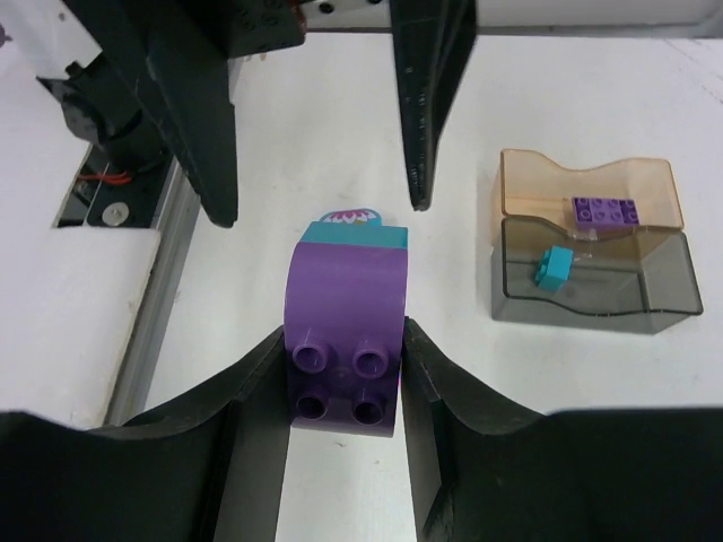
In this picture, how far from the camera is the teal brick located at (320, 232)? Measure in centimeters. 13.6
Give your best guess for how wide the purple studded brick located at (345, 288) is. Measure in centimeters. 3.1
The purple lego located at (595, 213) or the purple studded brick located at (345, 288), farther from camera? purple lego
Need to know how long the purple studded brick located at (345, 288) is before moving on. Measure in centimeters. 5.4
